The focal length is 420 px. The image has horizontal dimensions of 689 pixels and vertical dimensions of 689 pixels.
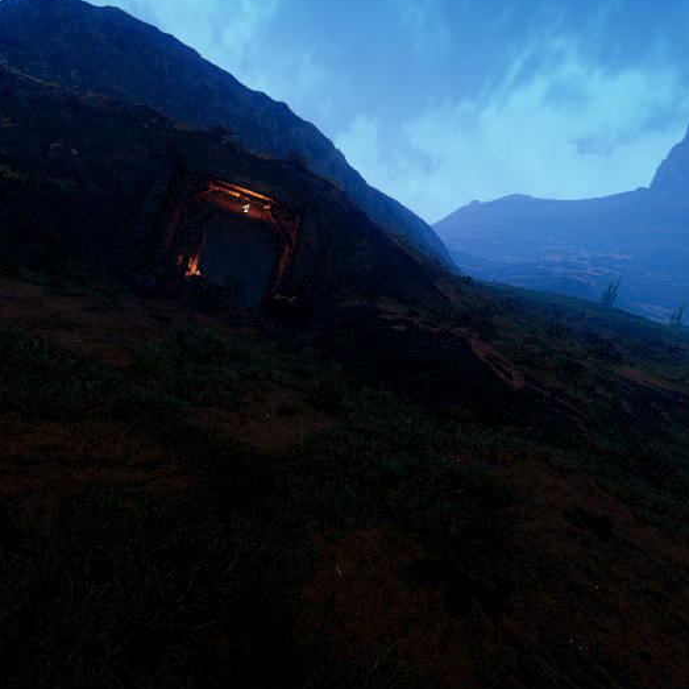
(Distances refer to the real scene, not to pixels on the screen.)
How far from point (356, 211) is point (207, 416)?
1835cm

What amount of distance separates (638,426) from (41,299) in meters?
14.6

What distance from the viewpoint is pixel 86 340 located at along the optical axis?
6309 mm

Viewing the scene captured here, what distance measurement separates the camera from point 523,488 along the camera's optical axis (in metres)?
5.44

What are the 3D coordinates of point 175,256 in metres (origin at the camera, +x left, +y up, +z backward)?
(7.30, 3.78, -17.91)

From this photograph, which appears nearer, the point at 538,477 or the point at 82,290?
the point at 538,477

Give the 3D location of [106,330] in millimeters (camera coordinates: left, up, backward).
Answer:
(4419, 265, -7510)

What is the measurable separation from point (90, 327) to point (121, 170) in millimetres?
13132

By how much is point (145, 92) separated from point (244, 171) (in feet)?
77.3

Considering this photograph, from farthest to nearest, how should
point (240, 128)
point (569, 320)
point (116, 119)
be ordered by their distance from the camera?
point (240, 128), point (569, 320), point (116, 119)

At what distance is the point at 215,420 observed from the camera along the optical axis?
4.34 meters

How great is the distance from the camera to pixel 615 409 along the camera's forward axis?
11.9 metres

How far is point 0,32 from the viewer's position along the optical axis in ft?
109

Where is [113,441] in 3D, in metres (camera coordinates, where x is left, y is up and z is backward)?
(1.74, -0.73, -3.01)

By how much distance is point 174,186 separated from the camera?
15.3 meters

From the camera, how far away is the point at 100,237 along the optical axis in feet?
49.4

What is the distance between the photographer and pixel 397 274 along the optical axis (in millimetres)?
19767

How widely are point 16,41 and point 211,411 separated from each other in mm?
45241

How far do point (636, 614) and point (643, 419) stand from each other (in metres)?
10.8

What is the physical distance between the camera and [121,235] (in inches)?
642

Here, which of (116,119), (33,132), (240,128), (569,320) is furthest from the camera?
(240,128)

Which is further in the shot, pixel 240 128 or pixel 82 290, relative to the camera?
pixel 240 128

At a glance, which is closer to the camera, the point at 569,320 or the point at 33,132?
the point at 33,132
